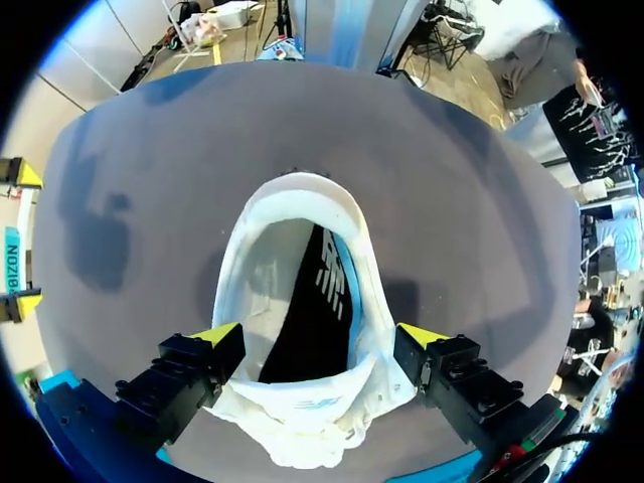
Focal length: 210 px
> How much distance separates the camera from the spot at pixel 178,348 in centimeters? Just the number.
6.2
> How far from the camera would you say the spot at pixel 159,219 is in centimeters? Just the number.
18.8
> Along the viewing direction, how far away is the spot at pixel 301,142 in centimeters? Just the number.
20.3
